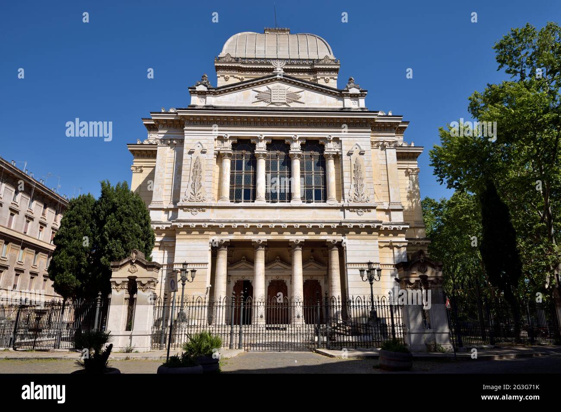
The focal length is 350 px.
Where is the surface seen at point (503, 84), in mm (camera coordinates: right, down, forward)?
(15931, -8682, 25156)

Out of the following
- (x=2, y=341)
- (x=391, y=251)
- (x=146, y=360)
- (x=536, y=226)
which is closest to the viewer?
(x=146, y=360)

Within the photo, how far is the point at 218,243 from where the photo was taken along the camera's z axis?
27.0 meters

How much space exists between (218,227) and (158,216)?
207 inches

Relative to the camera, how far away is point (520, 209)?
26.5 meters

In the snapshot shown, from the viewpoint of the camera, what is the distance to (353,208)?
28.1 m

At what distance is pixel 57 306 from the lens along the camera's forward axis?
27578 millimetres

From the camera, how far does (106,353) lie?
836cm

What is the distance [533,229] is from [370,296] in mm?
12129

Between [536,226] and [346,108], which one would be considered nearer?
[536,226]

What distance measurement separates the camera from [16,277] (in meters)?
35.2

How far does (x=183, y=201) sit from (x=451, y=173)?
68.6 feet

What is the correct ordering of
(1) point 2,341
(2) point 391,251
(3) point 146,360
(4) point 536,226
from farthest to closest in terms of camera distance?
(2) point 391,251
(4) point 536,226
(1) point 2,341
(3) point 146,360

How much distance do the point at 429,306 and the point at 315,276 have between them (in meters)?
14.7

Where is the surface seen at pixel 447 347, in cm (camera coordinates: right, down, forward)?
(702, 594, 1480)

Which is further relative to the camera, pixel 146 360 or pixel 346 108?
pixel 346 108

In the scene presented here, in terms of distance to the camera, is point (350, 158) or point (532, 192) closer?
point (532, 192)

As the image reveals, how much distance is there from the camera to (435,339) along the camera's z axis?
1491 cm

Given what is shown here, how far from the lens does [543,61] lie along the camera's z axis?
23.3 m

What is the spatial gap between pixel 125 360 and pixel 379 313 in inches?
669

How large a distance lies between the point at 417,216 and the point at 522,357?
19.1 metres

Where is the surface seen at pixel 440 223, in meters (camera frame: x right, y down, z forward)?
(20.44, 2.17, 44.88)

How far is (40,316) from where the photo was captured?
73.8ft
